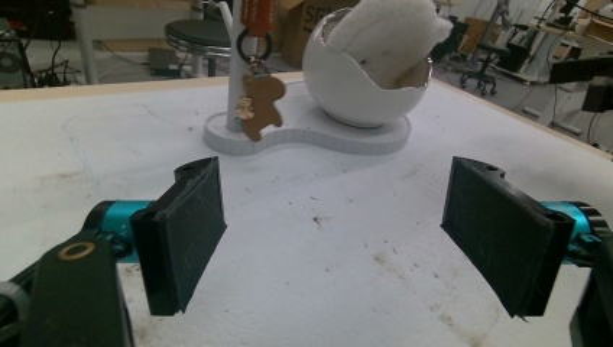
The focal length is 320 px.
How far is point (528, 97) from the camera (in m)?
3.268
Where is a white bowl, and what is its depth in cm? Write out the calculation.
Pixel: (363, 104)
Opposite edges: (308, 43), (413, 108)
Size in the image = √((413 - 308)² + (108 - 43)²) = 123 px
Physical size ≈ 12.5 cm
Depth = focal length × physical size / size in the image = 320 × 12.5 / 123 = 32.5 cm
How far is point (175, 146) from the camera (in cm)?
27.3
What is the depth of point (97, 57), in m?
2.044
